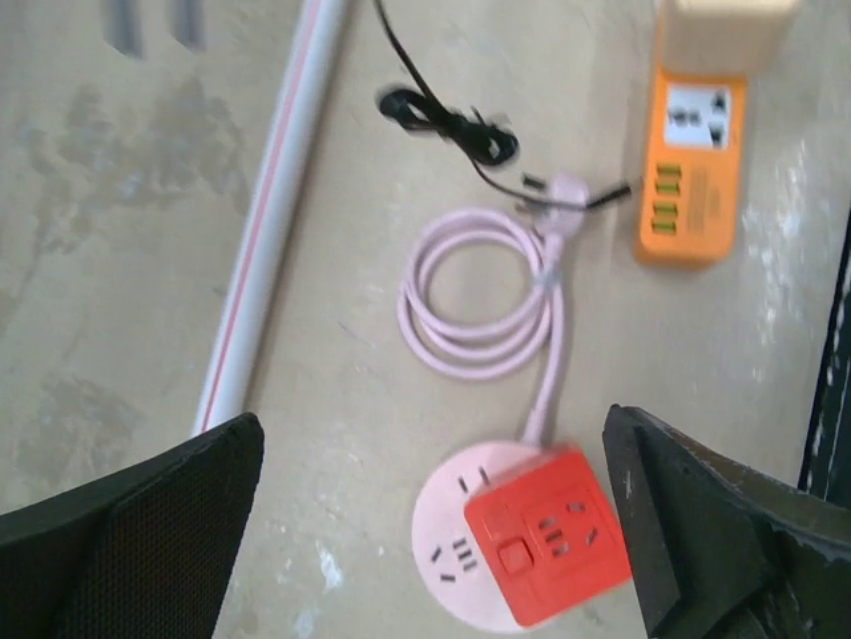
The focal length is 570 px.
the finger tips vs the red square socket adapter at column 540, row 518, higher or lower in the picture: higher
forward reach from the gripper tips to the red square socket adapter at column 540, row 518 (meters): 0.021
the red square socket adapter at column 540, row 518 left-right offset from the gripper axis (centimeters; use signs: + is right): 3.7
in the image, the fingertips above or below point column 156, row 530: above
